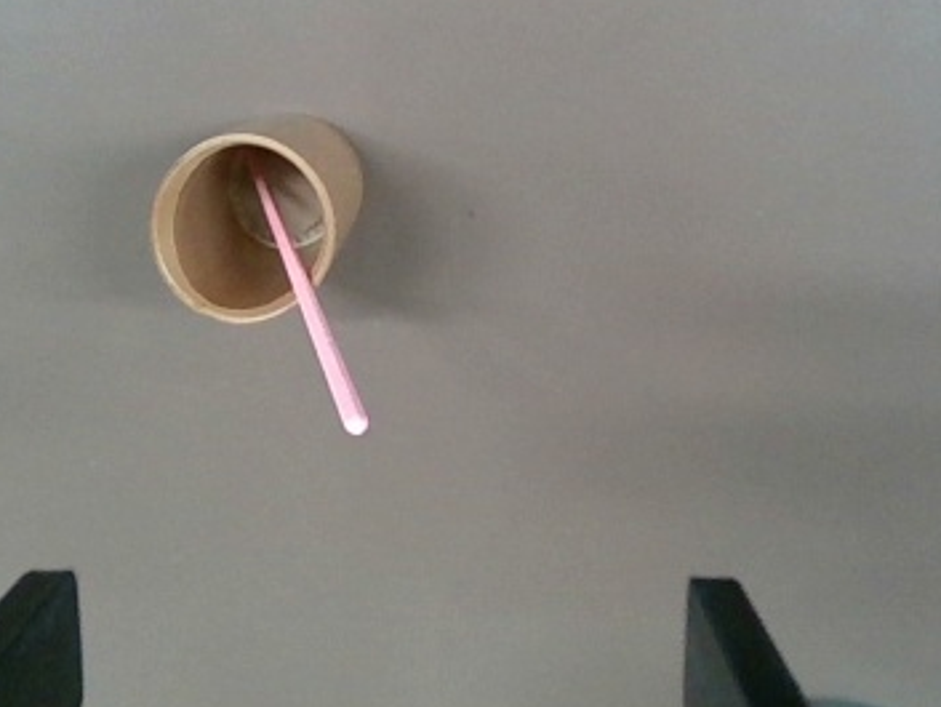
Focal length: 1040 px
Input: whats the distance to the tan cup from the gripper fingers
[millimetres] Format: JSON
Output: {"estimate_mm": 349}
Input: how far forward must the claw go to be level with the pale-pink chopstick
[millimetres] Format: JSON
Output: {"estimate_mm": 225}
Input: Is the pale-pink chopstick on the left or right of the gripper as seen in the photo? Format: JSON
Output: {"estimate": "left"}
